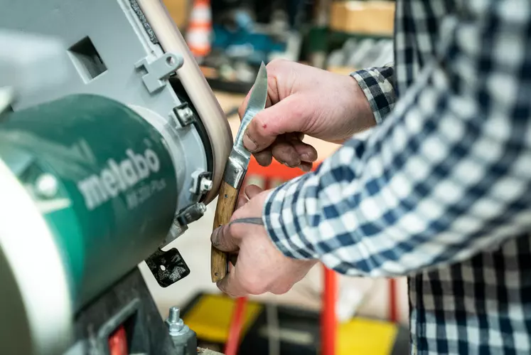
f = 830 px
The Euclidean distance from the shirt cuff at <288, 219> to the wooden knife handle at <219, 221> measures 5.7 inches.
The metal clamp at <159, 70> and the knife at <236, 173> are 5.2 inches apart.
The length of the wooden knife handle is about 4.0 inches.
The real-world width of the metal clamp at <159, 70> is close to 1.2 inches.
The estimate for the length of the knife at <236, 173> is 8.9 inches.
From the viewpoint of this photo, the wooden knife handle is 33.7 inches away.
